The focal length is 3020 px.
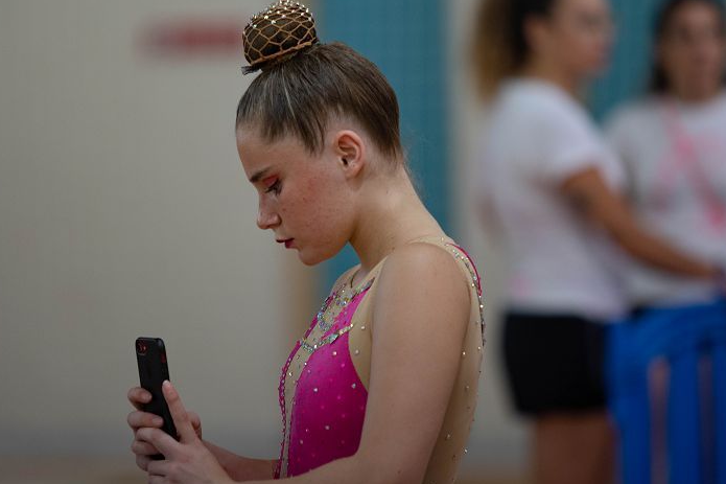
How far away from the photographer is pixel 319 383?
12.6 feet

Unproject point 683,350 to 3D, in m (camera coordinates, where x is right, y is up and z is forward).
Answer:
(0.84, -0.28, 7.91)

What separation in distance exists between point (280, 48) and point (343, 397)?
18.9 inches

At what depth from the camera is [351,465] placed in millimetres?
3553

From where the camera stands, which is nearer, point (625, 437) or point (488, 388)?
point (625, 437)

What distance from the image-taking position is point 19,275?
16.7 metres

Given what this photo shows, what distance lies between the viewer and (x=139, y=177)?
650 inches

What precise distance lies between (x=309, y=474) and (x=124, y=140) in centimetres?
1299

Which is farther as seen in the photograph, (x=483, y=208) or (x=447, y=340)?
(x=483, y=208)

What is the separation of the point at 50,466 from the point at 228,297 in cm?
136

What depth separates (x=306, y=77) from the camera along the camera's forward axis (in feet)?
12.6

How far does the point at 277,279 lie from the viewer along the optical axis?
1609 centimetres

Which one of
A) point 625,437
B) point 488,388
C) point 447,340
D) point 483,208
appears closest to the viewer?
point 447,340

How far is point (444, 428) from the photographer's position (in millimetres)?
3863

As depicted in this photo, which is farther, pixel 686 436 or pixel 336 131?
pixel 686 436

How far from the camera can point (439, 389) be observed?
3.61 metres

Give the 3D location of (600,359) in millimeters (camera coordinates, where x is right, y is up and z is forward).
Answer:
(666, -329, 8506)

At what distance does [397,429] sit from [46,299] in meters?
13.2

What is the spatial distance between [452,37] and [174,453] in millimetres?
12010

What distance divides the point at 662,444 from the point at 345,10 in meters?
8.54

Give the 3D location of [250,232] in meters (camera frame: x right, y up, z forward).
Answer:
(-0.60, 0.05, 16.15)

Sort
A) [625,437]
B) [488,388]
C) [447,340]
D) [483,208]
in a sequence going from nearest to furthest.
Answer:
1. [447,340]
2. [625,437]
3. [483,208]
4. [488,388]

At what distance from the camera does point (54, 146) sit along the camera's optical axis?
16.7m
